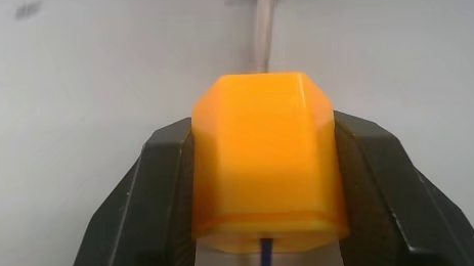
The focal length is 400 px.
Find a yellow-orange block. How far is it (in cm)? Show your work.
Location: (266, 158)
Edges: (267, 73), (270, 237)
Size in pixels = sqrt((270 - 267)**2 + (237 - 73)**2) = 164 px
Real size ~ 3.4 cm
Depth = focal length * real size / size in pixels = 400 * 3.4 / 164 = 8.3 cm
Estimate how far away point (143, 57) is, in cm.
11.2
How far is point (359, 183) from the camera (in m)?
0.070
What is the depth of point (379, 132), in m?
0.077
